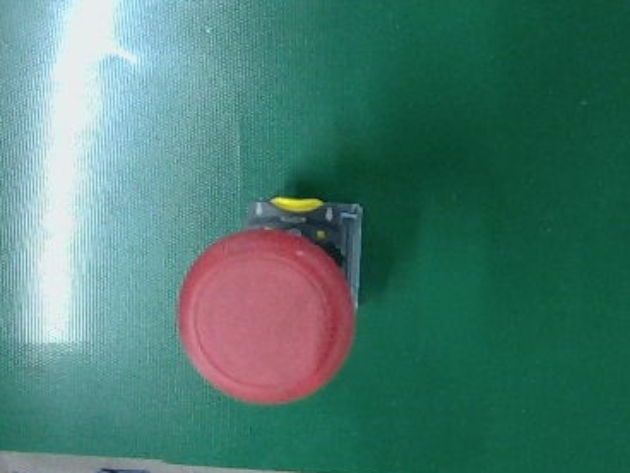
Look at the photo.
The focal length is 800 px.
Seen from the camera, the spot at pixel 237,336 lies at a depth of 7.4 in.
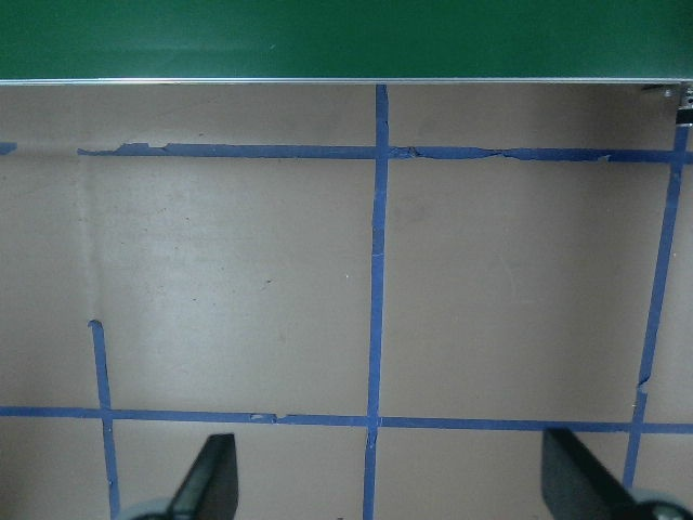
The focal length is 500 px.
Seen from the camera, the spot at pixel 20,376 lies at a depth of 18.2 in.
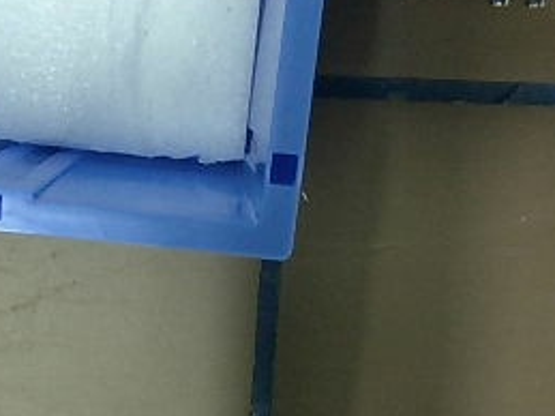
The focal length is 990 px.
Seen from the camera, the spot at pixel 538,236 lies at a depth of 18.9 in.
